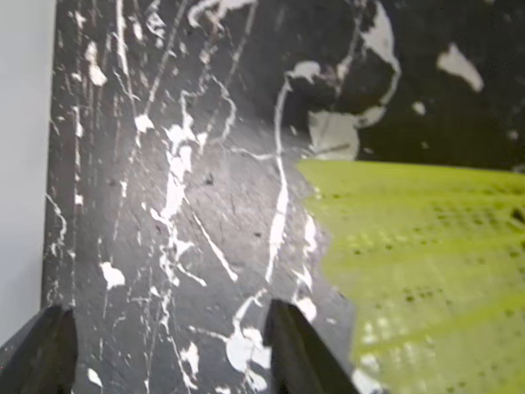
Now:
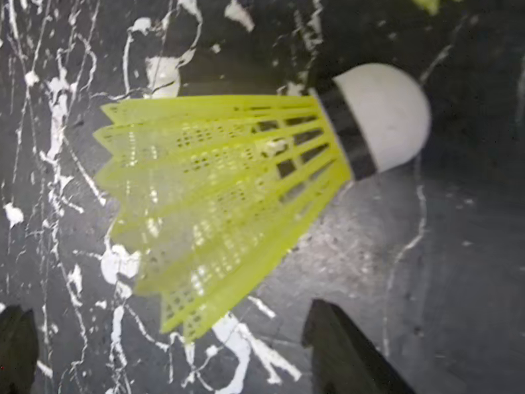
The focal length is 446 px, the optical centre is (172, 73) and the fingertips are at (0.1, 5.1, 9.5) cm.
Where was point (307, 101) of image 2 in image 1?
out of view
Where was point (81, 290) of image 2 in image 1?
[198, 371]
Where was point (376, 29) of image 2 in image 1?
out of view
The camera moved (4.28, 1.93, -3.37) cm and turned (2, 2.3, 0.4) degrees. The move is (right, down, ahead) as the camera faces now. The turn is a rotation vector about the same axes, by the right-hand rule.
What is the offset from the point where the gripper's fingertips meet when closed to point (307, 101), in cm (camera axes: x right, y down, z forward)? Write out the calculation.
Match in image 1: out of view, so can't triangulate
Estimated depth ~ 11.6 cm
Right of the camera = (x - centre x) * depth / focal length = (307 - 172) * 11.6 / 446 = 3.5 cm
Down from the camera = (y - centre y) * depth / focal length = (101 - 73) * 11.6 / 446 = 0.7 cm
From the fingertips = (right, down, depth) - fingertips = (3.5, 0.7, 11.6) - (0.1, 5.1, 9.5) = (3.4, -4.4, 2.1) cm
Would the fingertips close on that exact spot? no
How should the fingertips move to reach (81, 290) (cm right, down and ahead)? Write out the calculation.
Match in image 1: (198, 371)
Lens distortion: small
With the camera's turn undone = (198, 371) rotated by (-2, -2.3, -0.4) degrees = (183, 393)
Disparity in y = 393 - 290 = 103 px
Pixels from centre = 393 - 73 = 320 px
Depth = (focal length * move down - pixels from centre * move ahead) / disparity = (446 * 1.93 - 320 * (-3.37)) / 103 = (860.78 - (-1078.4)) / 103 = 1939.18 / 103 = 18.8 cm
Right of the camera ~ -3.8 cm
Down from the camera ~ 8.5 cm
From the fingertips = (right, down, depth) - fingertips = (-3.8, 8.5, 18.8) - (0.1, 5.1, 9.5) = (-3.9, 3.4, 9.3) cm
Would the fingertips close on that exact spot? no
